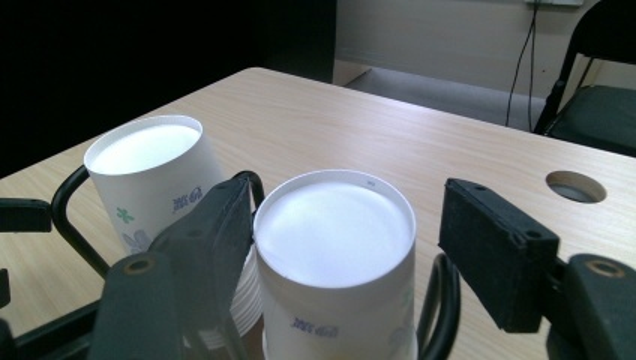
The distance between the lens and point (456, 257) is nine centimetres.
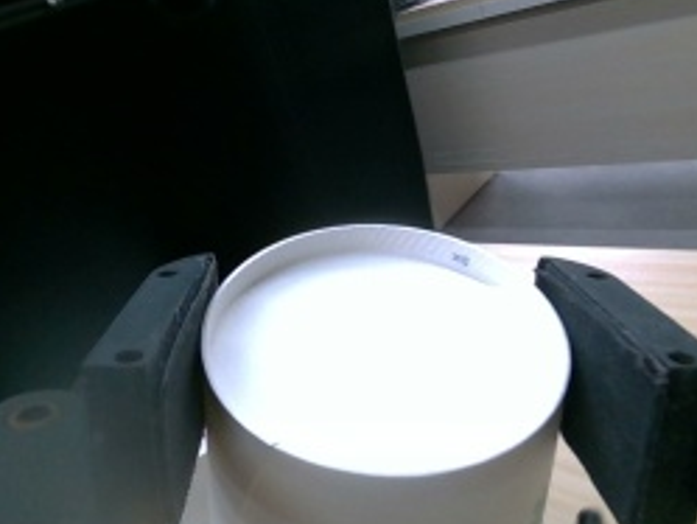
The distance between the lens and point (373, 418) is eight centimetres.
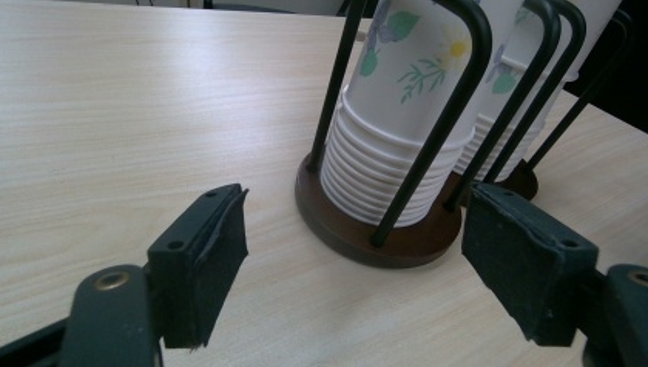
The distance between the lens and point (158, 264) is six centimetres.
